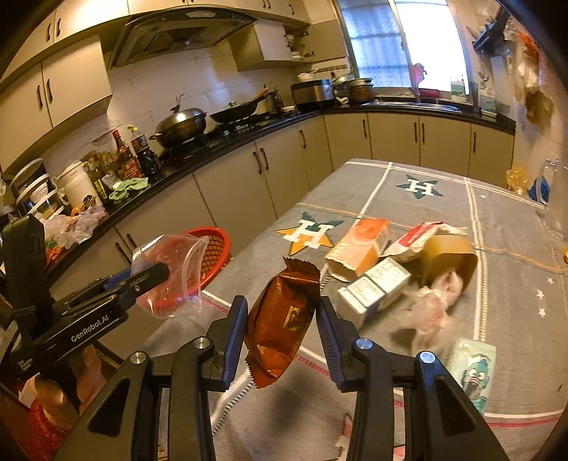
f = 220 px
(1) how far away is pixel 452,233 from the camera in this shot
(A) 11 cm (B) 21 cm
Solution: (B) 21 cm
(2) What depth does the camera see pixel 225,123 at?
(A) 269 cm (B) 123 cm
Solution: (B) 123 cm
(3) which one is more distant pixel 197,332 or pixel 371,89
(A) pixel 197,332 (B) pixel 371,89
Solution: (B) pixel 371,89
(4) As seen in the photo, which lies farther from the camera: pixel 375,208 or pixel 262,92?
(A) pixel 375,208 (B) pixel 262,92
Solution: (B) pixel 262,92
